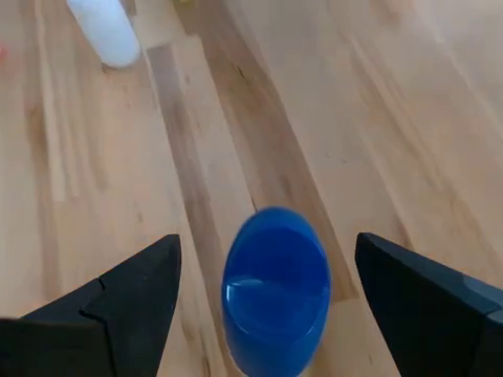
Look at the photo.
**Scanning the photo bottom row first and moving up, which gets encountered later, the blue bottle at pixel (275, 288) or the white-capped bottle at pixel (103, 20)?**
the white-capped bottle

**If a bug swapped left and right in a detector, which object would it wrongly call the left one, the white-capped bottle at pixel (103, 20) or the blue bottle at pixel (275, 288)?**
the blue bottle

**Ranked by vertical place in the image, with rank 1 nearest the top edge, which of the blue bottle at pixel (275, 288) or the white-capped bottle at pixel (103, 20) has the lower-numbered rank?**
the white-capped bottle

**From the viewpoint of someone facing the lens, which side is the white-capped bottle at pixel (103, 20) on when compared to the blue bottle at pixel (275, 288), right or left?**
right

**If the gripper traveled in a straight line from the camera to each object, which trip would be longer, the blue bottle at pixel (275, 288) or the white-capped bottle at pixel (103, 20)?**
the white-capped bottle

